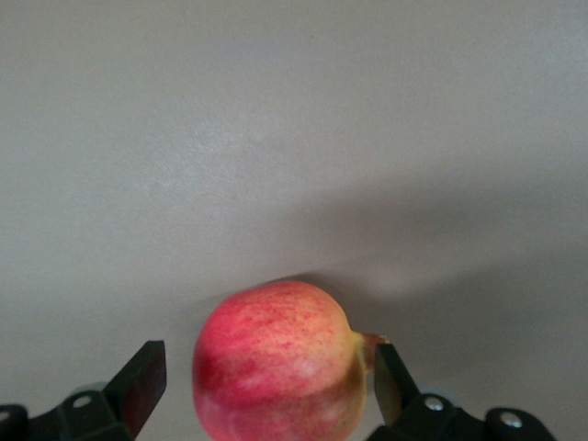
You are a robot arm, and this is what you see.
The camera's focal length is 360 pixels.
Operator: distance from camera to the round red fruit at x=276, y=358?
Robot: approximately 0.132 m
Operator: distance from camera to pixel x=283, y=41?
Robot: approximately 0.185 m
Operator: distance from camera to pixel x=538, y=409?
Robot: approximately 0.194 m
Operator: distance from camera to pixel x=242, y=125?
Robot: approximately 0.192 m
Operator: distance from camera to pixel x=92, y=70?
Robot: approximately 0.196 m
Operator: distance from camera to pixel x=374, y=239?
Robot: approximately 0.192 m
